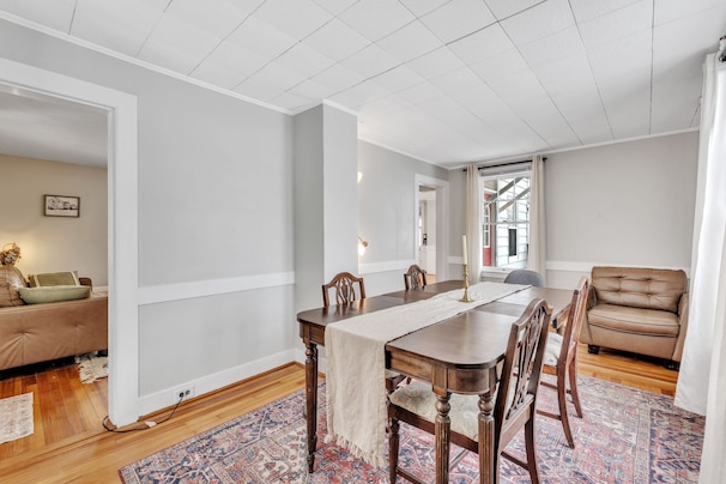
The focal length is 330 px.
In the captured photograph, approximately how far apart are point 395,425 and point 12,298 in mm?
3546

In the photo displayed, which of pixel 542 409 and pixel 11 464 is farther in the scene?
pixel 542 409

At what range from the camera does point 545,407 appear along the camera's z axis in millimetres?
2298

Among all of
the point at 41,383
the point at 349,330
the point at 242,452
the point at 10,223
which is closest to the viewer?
the point at 349,330

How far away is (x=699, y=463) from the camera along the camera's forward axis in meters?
1.72

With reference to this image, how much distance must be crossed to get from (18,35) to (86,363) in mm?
2789

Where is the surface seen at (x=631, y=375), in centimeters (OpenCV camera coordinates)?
(239, 119, 286)

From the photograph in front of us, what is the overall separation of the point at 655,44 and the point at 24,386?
5186 millimetres

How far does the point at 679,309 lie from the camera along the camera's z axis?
3160mm

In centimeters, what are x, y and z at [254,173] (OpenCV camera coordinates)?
(-95, -61, 290)

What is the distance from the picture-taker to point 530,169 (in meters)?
4.68

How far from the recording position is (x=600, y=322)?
3338 millimetres

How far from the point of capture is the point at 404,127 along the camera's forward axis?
3561 mm

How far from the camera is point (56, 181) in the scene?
4904 millimetres

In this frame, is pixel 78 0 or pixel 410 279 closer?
pixel 78 0

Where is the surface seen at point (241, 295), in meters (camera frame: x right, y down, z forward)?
(-1.05, 0.46, 2.82)

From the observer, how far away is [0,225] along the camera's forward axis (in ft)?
14.7

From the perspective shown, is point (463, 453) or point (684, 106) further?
point (684, 106)

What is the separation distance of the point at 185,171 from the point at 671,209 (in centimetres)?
500

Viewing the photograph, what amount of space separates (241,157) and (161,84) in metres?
0.73

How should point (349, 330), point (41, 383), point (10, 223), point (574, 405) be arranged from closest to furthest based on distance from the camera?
point (349, 330) → point (574, 405) → point (41, 383) → point (10, 223)

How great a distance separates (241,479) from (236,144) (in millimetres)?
2369

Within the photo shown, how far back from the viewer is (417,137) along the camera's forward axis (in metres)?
3.88
